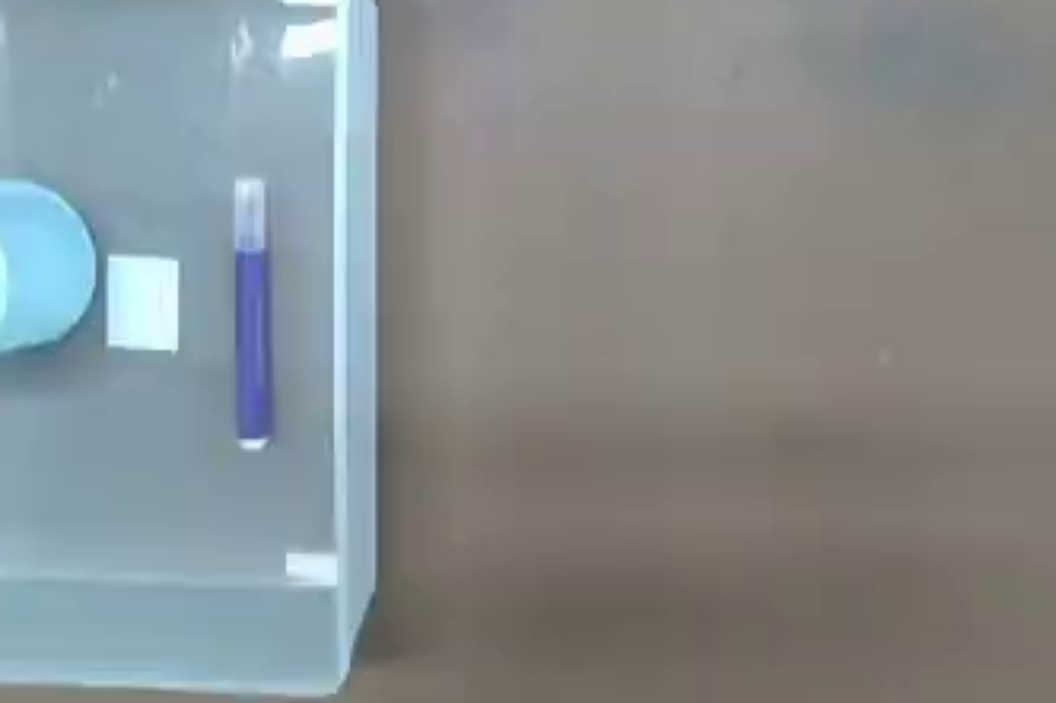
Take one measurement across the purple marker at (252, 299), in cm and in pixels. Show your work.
True size ≈ 13.3 cm
Edges: (250, 179), (255, 449)
Size in pixels = sqrt((255 - 250)^2 + (449 - 179)^2) = 270 px
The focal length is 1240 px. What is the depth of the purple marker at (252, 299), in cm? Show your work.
Distance = focal length * true size / size in pixels = 1240 * 13.3 / 270 = 61.1 cm
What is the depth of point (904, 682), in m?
0.635
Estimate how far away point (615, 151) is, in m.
0.596
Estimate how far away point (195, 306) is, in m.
0.607
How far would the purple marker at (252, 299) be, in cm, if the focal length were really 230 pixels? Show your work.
Distance = focal length * true size / size in pixels = 230 * 13.3 / 270 = 11.3 cm
